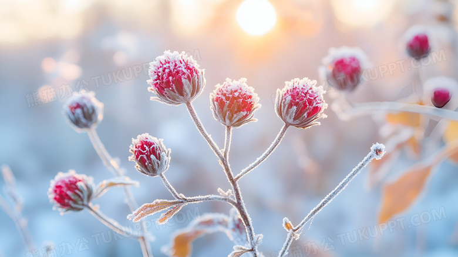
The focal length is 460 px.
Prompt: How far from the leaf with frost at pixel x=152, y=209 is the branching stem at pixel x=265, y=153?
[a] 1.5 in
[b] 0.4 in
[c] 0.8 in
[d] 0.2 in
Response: [a]

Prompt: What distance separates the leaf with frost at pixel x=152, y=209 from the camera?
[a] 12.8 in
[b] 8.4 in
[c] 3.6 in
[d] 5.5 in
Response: [d]

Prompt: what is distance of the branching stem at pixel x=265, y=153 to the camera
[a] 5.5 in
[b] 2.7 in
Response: [a]

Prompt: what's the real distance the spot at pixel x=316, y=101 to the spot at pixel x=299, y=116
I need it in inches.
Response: 0.3 in

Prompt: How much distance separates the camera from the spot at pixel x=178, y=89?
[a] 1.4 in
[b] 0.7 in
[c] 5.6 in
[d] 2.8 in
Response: [c]

